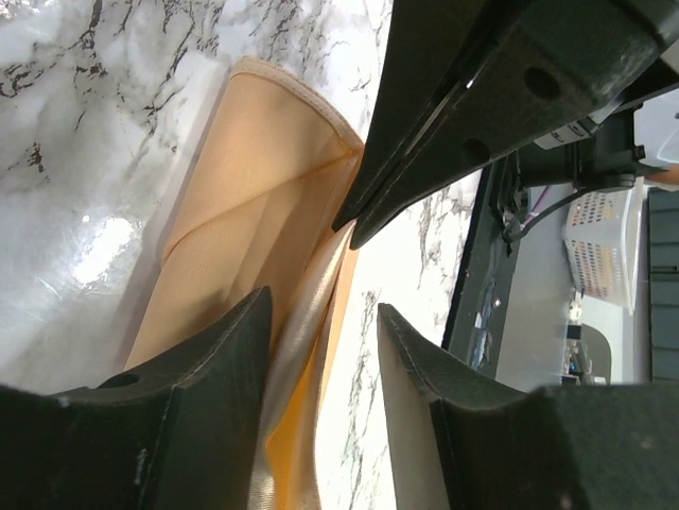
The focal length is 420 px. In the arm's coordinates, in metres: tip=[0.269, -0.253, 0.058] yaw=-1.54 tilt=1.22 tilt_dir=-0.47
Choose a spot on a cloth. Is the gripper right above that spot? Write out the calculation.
Cloth: at (279, 159)
Spot straight below the gripper: (321, 312)
Gap right in the picture ≈ -0.001 m
Gap up in the picture ≈ 0.061 m
Picture right, in the arm's axes = (cos(yaw), sin(yaw)) = (cos(-1.54), sin(-1.54)) = (0.031, -1.000)
Picture up, in the arm's axes = (-sin(yaw), cos(yaw)) = (1.000, 0.031)
Move = gap right × picture right + gap up × picture up = -0.001 × (0.031, -1.000) + 0.061 × (1.000, 0.031) = (0.061, 0.003) m
Target = tip + move = (0.269, -0.253) + (0.061, 0.003) = (0.330, -0.250) m
Length of the move = √(0.061² + 0.003²) = 0.061 m
Lined up (within 0.02 m)? 0.061 ≥ 0.02, so no
